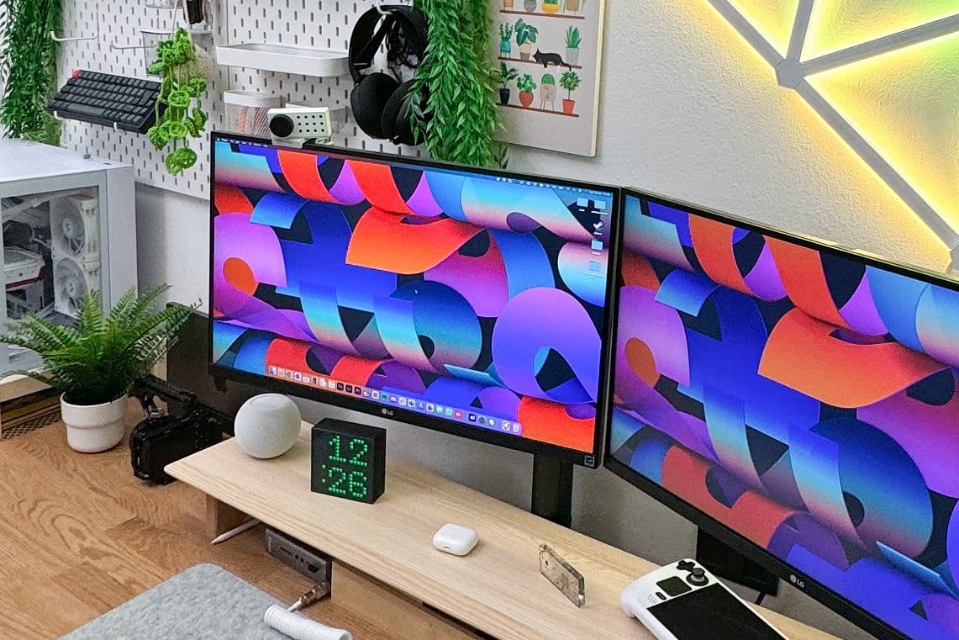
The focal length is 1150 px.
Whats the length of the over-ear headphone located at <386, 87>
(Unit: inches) 6.6 in
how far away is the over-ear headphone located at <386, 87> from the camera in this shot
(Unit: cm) 145.4 cm
